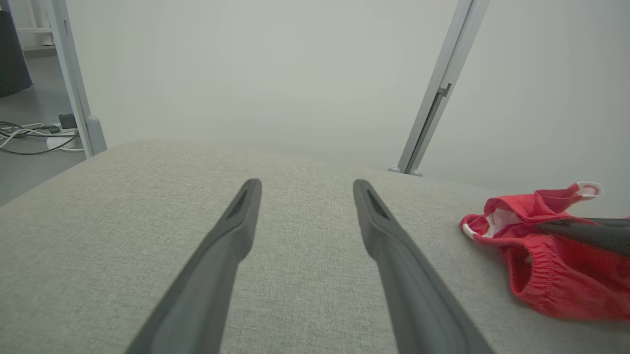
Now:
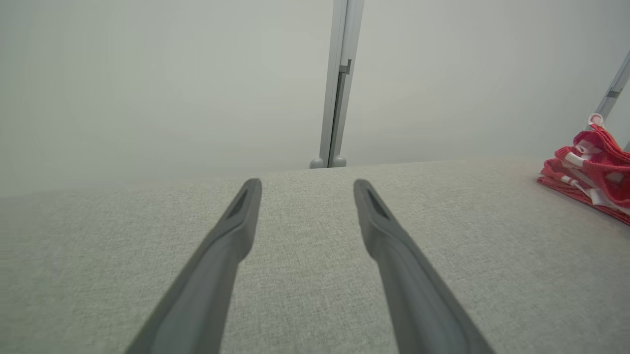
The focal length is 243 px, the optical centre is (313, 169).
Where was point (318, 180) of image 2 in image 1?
[407, 180]
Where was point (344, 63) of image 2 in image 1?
[444, 86]
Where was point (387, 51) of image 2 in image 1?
[489, 81]
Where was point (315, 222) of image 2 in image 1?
[405, 208]
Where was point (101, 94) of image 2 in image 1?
[242, 80]
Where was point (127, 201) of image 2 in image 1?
[269, 161]
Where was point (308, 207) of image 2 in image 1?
[400, 197]
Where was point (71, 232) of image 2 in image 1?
[239, 171]
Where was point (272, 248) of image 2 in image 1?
hidden
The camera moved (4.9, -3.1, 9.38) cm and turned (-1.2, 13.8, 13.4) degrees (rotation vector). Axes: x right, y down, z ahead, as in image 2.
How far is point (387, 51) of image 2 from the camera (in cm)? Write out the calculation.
Same point in image 1: (489, 81)
Lens distortion: small
With the camera's turn undone = (489, 81) rotated by (1.2, -13.8, -13.4) degrees = (392, 58)
Disparity in y = 58 - 51 = 7 px, too small to triangulate
Depth by eye ≈ 59.2 cm
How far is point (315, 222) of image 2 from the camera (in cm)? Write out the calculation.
Same point in image 1: (405, 208)
Lens distortion: small
With the camera's turn undone = (405, 208) rotated by (1.2, -13.8, -13.4) degrees = (348, 186)
Disparity in y = 186 - 222 = -36 px
Pixels from centre = 186 - 169 = 17 px
Depth = (focal length * move down - pixels from centre * move ahead) / disparity = (243 * (-3.1) - 17 * 9.38) / (-36) = (-753.3 - 159.46) / (-36) = -912.76 / (-36) = 25.4 cm
